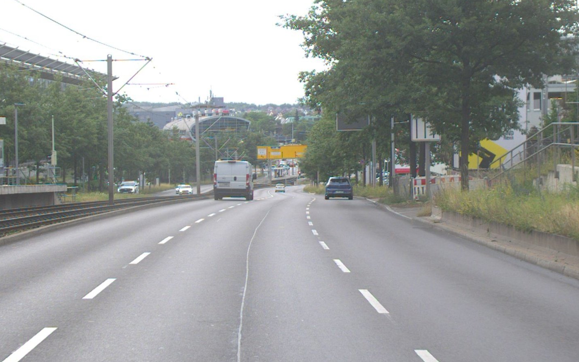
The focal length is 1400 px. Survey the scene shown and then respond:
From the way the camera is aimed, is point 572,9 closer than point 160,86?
Yes

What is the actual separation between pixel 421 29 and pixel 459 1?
1626 mm

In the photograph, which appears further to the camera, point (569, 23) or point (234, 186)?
point (234, 186)

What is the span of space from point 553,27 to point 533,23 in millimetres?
647

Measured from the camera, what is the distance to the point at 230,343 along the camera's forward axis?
12.9 meters

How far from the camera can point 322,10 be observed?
222ft

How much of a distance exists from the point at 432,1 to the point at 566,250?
64.4 feet

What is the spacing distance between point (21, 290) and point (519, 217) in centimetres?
1351

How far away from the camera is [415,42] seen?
141ft

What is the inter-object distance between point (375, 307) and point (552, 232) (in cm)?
1037

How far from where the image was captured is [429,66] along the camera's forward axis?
4769cm

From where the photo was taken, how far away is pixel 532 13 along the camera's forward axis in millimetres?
41412

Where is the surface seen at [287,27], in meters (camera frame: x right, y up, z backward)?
(-0.12, 7.58, -69.76)

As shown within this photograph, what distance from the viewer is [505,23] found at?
1628 inches

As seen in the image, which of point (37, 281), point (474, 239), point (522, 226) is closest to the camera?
point (37, 281)

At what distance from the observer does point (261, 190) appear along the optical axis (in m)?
77.6

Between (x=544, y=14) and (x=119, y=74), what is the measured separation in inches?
1258

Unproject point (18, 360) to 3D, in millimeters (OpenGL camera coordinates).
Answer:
(-2260, -1488, -11601)

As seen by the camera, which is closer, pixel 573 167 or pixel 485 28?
pixel 573 167

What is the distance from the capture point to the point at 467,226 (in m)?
36.8

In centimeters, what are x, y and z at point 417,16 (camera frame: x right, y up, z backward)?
(396, 508, -4352)

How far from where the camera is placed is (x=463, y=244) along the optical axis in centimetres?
3095

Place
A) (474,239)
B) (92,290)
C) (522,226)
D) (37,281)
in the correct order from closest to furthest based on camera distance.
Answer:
(92,290) → (37,281) → (522,226) → (474,239)
